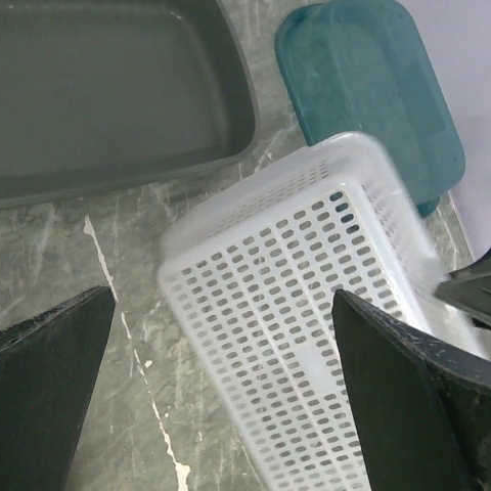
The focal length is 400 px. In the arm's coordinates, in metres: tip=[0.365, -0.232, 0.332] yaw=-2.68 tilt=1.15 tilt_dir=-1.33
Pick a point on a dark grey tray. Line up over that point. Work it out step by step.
Dark grey tray: pixel (46, 101)
Spot straight below the gripper: (111, 325)
Gap right in the picture ~ -0.090 m
Gap up in the picture ~ 0.241 m
Picture right, in the arm's axes = (cos(yaw), sin(yaw)) = (cos(-2.68), sin(-2.68)) = (-0.895, -0.445)
Picture up, in the arm's axes = (-sin(yaw), cos(yaw)) = (0.445, -0.895)
Move = gap right * picture right + gap up * picture up = -0.090 * (-0.895, -0.445) + 0.241 * (0.445, -0.895) = (0.188, -0.176) m
New position = tip + move = (0.365, -0.232) + (0.188, -0.176) = (0.553, -0.408) m
Distance to move = sqrt(0.188**2 + (-0.176)**2) = 0.258 m
Lined up already (within 0.02 m)? 0.258 >= 0.02, so no
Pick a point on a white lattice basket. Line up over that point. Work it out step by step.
White lattice basket: pixel (323, 222)
Spot straight below the gripper: (111, 325)
Gap right in the picture ~ 0.115 m
Gap up in the picture ~ 0.070 m
Picture right, in the arm's axes = (cos(yaw), sin(yaw)) = (cos(-2.68), sin(-2.68)) = (-0.895, -0.445)
Picture up, in the arm's axes = (-sin(yaw), cos(yaw)) = (0.445, -0.895)
Move = gap right * picture right + gap up * picture up = 0.115 * (-0.895, -0.445) + 0.070 * (0.445, -0.895) = (-0.072, -0.114) m
New position = tip + move = (0.365, -0.232) + (-0.072, -0.114) = (0.293, -0.346) m
Distance to move = sqrt((-0.072)**2 + (-0.114)**2) = 0.135 m
Lined up already (within 0.02 m)? 0.135 >= 0.02, so no
